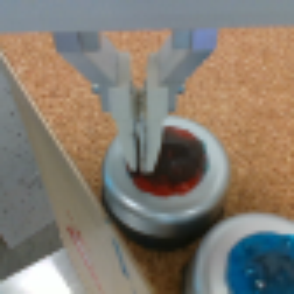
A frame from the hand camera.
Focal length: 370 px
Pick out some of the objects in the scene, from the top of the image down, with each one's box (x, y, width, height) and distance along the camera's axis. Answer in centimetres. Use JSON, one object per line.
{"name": "cardboard box", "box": [0, 56, 150, 238], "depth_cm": 30.7}
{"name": "silver round container", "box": [102, 116, 129, 132], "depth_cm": 17.6}
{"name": "silver round container", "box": [182, 214, 112, 80], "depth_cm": 15.4}

